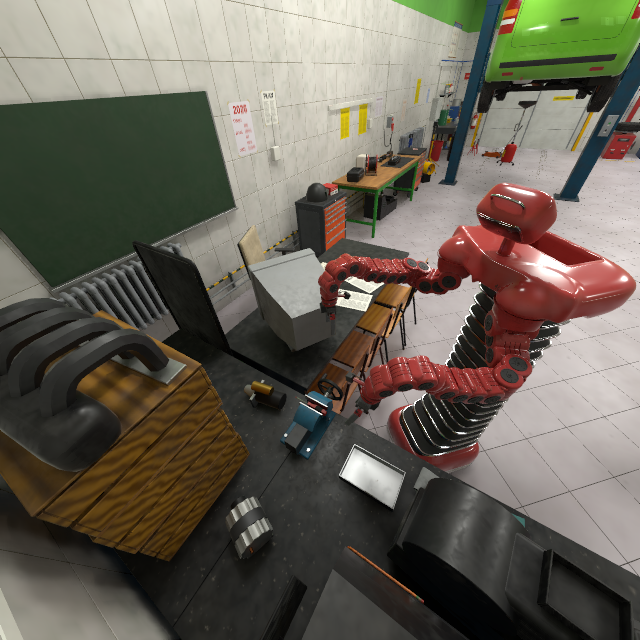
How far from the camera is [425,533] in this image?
0.632 m

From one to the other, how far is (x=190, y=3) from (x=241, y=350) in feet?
8.739

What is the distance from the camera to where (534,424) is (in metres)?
2.036

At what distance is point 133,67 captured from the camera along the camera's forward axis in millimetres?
1853

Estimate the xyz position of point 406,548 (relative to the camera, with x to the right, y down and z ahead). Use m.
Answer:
(0.225, 0.594, 0.688)

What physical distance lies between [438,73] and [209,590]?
1043.1 centimetres

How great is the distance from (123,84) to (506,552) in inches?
120.25

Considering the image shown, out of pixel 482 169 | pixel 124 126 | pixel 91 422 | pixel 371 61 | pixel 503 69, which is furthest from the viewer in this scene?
pixel 482 169

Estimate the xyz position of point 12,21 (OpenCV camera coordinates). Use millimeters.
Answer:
(-1616, -1568, 1389)

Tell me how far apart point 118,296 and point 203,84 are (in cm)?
194.3

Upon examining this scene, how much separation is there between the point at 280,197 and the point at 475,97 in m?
5.168

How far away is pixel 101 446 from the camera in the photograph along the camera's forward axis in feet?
1.737

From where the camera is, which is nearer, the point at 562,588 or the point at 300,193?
the point at 562,588

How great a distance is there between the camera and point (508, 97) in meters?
8.589

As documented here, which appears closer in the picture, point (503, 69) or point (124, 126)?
point (124, 126)

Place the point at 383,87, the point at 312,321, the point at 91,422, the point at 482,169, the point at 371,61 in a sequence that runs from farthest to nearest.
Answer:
the point at 482,169, the point at 383,87, the point at 371,61, the point at 312,321, the point at 91,422

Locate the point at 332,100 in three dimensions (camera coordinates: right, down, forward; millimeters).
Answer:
(179, -3140, 3782)

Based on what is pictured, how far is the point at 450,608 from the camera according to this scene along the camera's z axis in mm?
744

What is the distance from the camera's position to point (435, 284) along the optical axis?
1.168m

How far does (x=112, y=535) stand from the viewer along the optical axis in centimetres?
66.4

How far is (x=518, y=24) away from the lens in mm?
3450

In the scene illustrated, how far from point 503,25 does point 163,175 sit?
15.916 ft

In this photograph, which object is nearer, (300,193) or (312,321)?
(312,321)
